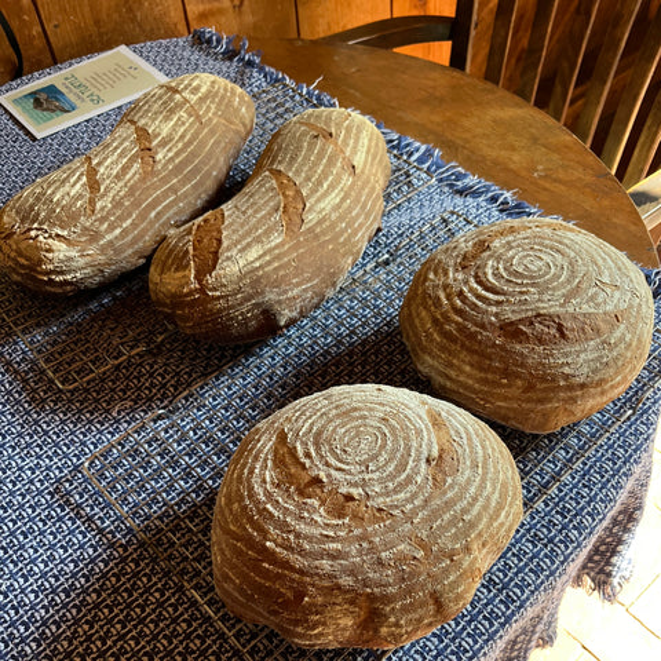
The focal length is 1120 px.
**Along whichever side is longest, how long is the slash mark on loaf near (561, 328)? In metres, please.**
about 0.104 metres

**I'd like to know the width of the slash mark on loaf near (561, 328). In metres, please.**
about 0.026 metres

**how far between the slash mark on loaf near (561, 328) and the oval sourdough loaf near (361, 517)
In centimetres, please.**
about 23.6 centimetres

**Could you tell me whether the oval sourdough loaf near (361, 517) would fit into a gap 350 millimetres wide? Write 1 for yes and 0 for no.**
1

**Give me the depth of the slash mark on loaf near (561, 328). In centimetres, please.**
about 89.3 centimetres

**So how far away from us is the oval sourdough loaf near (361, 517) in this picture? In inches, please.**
about 31.0 inches

